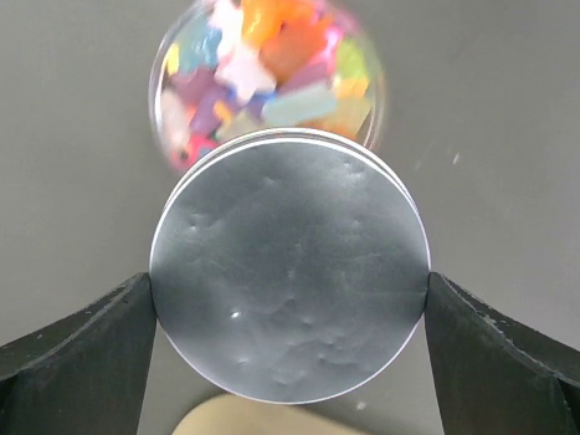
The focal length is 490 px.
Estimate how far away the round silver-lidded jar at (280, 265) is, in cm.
14.2
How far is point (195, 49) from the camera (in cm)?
17.1
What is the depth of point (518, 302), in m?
0.291
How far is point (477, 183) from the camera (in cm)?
25.9
